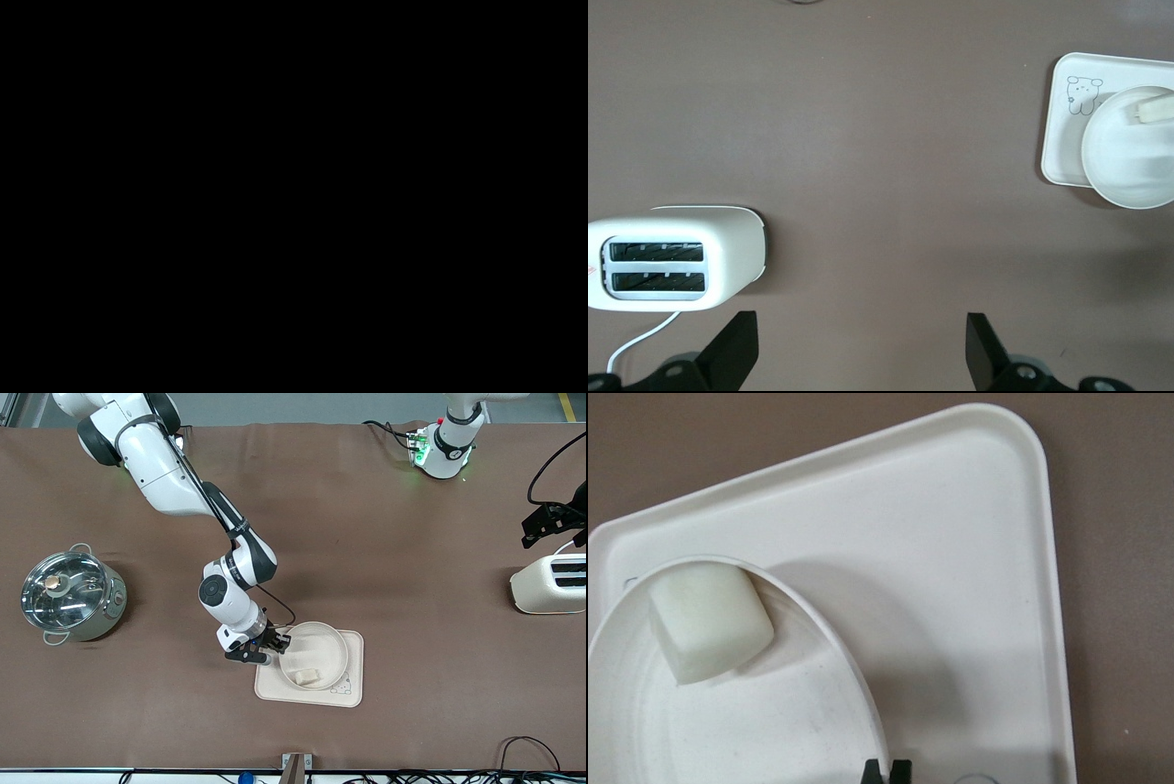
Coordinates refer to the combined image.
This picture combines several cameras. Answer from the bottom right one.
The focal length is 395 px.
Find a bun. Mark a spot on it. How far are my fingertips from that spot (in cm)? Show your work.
Where the fingertips would meet: pixel (888, 781), depth ≈ 16.4 cm
Bun: pixel (709, 621), depth ≈ 16.9 cm
Ahead = object depth - fingertip depth = 16.9 - 16.4 = 0.5 cm
Right of the fingertips ≈ -7.8 cm
Down from the fingertips ≈ -6.7 cm
Total distance = sqrt(ahead^2 + right^2 + down^2) = sqrt(0.5^2 + (-7.8)^2 + (-6.7)^2) = 10.3 cm
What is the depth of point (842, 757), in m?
0.180
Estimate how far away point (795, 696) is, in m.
0.190
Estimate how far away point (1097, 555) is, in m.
0.157
